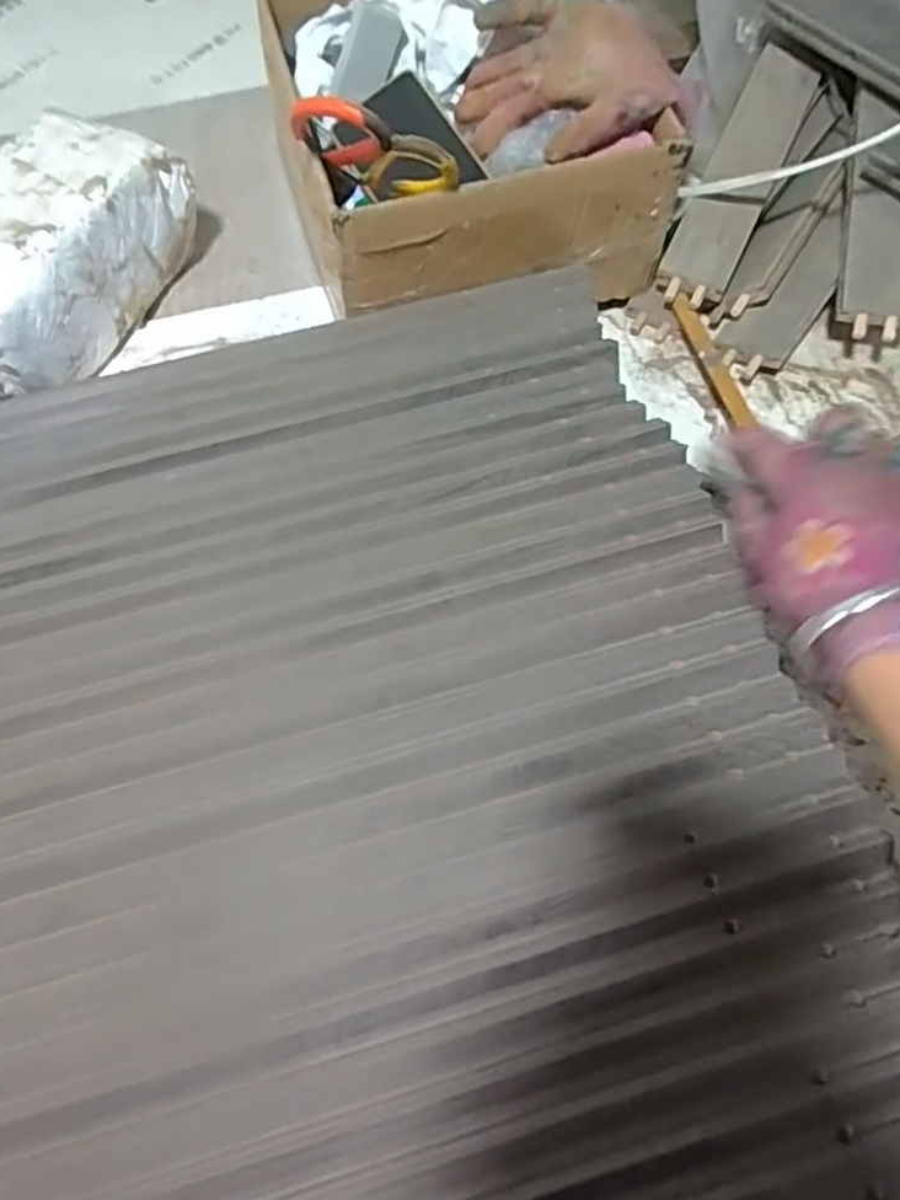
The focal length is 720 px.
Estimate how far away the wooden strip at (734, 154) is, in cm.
56.9
